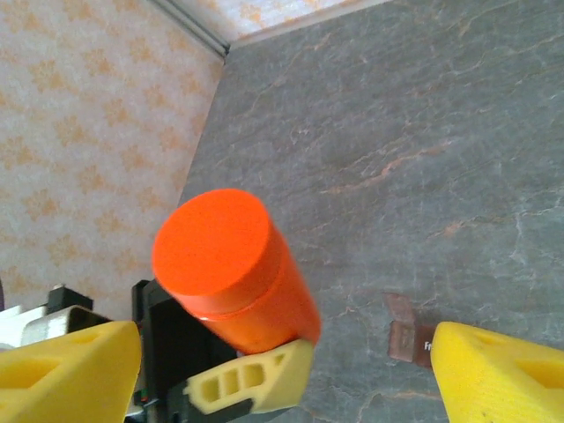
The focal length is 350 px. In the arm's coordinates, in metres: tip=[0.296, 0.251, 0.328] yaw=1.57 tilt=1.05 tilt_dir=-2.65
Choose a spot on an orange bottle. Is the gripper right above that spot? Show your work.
Orange bottle: pixel (222, 259)
Where the gripper would land: (499, 352)
Gap right in the image ≈ -0.036 m
Gap up in the image ≈ 0.029 m
Image right, in the arm's axes = (cos(yaw), sin(yaw)) = (cos(1.57), sin(1.57)) = (0.001, 1.000)
Image up, in the arm's axes = (-sin(yaw), cos(yaw)) = (-1.000, 0.001)
Move = gap right × image right + gap up × image up = -0.036 × (0.001, 1.000) + 0.029 × (-1.000, 0.001) = (-0.029, -0.036) m
Target = tip + move = (0.296, 0.251) + (-0.029, -0.036) = (0.267, 0.215) m
Distance to move = √((-0.029)² + (-0.036)²) = 0.046 m
Lined up (within 0.02 m)? 0.046 ≥ 0.02, so no
